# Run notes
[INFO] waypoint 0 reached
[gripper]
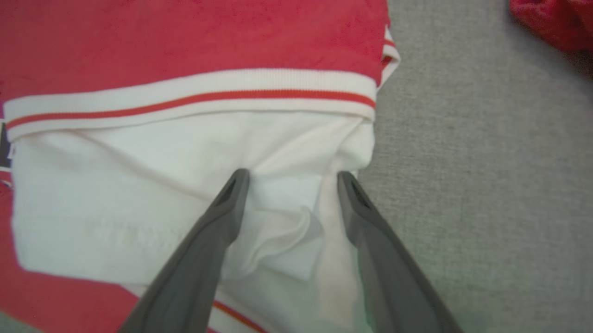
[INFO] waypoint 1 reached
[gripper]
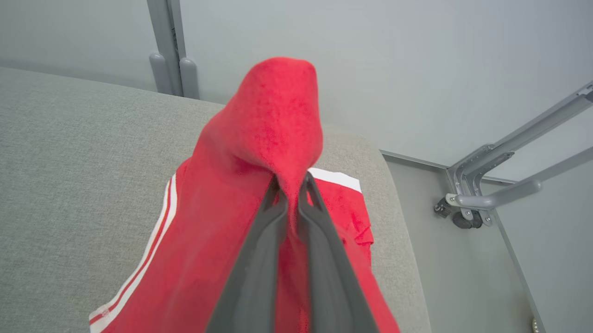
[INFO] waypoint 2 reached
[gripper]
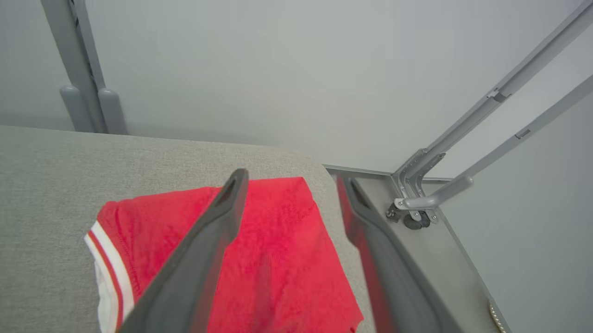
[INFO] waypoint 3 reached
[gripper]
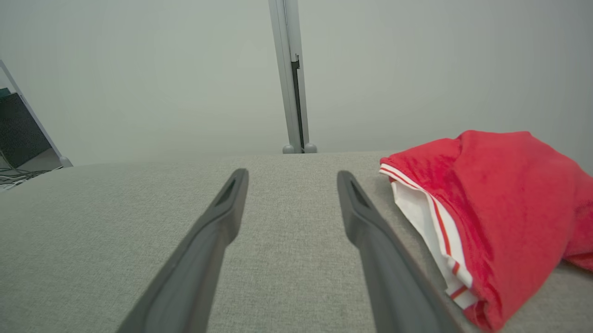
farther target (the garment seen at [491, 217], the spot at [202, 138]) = spot at [202, 138]
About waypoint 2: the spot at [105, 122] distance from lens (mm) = 538
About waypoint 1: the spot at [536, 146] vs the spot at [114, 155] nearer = spot at [114, 155]
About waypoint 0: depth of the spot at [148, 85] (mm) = 106
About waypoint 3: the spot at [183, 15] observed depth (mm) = 572
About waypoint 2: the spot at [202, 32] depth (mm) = 431
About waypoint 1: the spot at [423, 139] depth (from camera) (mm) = 750
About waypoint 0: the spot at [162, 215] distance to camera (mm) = 100
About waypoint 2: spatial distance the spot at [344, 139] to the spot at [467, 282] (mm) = 545
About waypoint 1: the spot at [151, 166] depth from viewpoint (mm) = 257
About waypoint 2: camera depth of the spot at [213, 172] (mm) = 296
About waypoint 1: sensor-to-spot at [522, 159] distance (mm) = 674
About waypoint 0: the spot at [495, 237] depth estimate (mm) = 92
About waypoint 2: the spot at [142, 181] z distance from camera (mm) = 253
